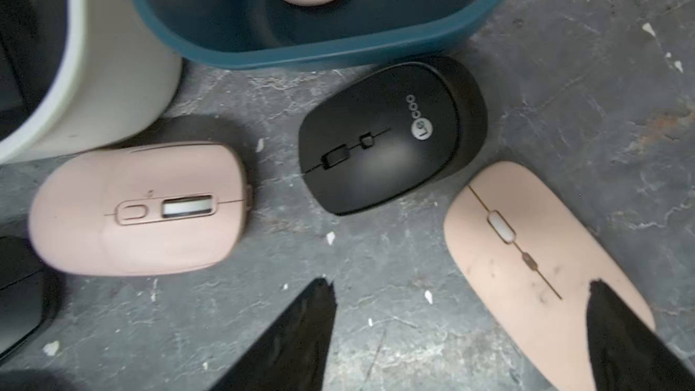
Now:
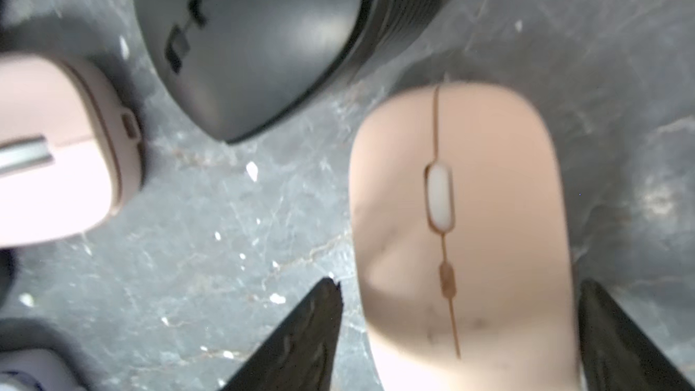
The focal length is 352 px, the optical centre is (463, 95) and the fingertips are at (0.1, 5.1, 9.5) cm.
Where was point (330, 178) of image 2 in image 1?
[386, 246]
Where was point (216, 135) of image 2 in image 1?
[330, 209]
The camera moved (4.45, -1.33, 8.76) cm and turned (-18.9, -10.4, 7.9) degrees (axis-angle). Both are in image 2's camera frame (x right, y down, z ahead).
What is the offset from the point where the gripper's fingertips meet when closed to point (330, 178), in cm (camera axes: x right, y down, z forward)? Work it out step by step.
Match in image 1: (386, 246)
Lens distortion: small
With the camera's turn undone = (386, 246) rotated by (18.9, 10.4, -7.9) degrees = (467, 124)
Disparity in x = 467 − 330 = 137 px
Pixels from centre = 467 − 463 = 4 px
Depth = (focal length × move right − pixels from centre × move ahead) / disparity = (352 × 4.45 − 4 × 8.76) / 137 = (1566.4 − 35.04) / 137 = 1531.36 / 137 = 11.2 cm
Right of the camera ≈ -4.2 cm
Down from the camera ≈ 2.4 cm
From the fingertips = (right, down, depth) − fingertips = (-4.2, 2.4, 11.2) − (0.1, 5.1, 9.5) = (-4.3, -2.7, 1.7) cm
Between the fingers? no
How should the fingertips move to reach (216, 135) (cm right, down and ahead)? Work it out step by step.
Match in image 1: (330, 209)
Lens distortion: small
With the camera's turn undone = (330, 209) rotated by (18.9, 10.4, -7.9) degrees = (412, 98)
Disparity in x = 412 − 216 = 196 px
Pixels from centre = 412 − 463 = -51 px
Depth = (focal length × move right − pixels from centre × move ahead) / disparity = (352 × 4.45 − (-51) × 8.76) / 196 = (1566.4 − (-446.76)) / 196 = 2013.16 / 196 = 10.3 cm
Right of the camera = (x − centre x) × depth / focal length = (216 − 463) × 10.3 / 352 = -7.2 cm
Down from the camera = (y − centre y) × depth / focal length = (135 − 95) × 10.3 / 352 = 1.2 cm
From the fingertips = (right, down, depth) − fingertips = (-7.2, 1.2, 10.3) − (0.1, 5.1, 9.5) = (-7.3, -3.9, 0.8) cm
Between the fingers? no
